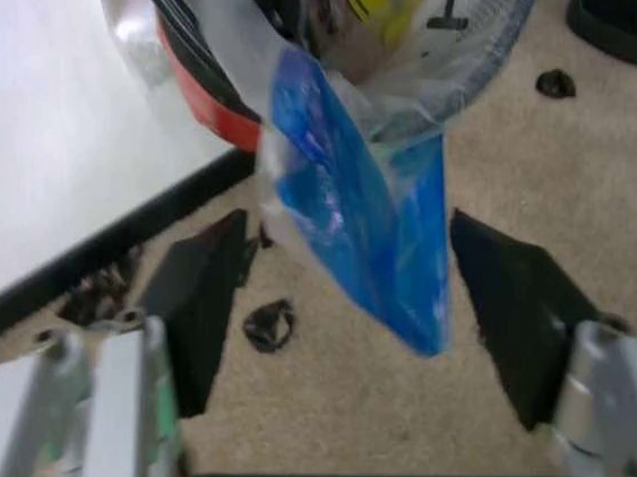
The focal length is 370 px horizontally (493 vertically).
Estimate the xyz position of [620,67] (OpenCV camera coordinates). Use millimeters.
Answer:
(544, -231, 656)

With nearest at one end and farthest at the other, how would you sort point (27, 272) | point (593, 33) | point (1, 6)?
point (1, 6)
point (27, 272)
point (593, 33)

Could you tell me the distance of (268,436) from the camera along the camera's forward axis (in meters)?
0.419

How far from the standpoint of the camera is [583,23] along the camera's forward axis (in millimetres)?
697

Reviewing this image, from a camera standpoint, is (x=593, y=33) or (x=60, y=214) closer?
(x=60, y=214)

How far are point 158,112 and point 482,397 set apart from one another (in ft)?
1.577

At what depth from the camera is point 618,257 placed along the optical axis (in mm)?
483

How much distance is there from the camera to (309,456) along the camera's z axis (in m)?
0.406

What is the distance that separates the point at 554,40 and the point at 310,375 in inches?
27.13

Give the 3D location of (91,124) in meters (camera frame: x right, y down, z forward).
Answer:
(-0.280, -0.105, 0.449)

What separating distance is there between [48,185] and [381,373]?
1.476 ft

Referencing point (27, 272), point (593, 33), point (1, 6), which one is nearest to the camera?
point (1, 6)

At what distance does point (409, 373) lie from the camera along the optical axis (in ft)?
1.449

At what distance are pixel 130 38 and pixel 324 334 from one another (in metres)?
0.342

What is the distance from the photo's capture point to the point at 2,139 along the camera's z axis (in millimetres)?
406

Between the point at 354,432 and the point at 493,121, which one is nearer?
the point at 354,432

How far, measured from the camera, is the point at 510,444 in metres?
0.390

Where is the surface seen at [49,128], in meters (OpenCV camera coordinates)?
(-0.315, -0.097, 0.426)

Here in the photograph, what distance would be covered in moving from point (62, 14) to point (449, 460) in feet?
1.773

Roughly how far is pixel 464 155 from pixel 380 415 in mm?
354

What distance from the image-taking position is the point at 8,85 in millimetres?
385

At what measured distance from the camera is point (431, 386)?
16.94 inches
